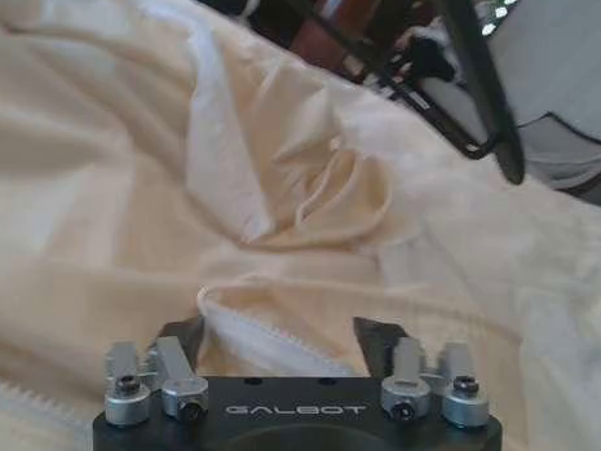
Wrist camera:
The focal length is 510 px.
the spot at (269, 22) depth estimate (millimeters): 3078
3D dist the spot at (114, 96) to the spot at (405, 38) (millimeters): 3672
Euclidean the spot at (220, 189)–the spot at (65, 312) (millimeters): 130
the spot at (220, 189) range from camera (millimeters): 298
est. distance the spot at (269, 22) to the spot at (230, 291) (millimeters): 3117
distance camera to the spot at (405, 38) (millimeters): 3639
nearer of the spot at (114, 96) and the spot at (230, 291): spot at (230, 291)
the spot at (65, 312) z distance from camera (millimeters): 188
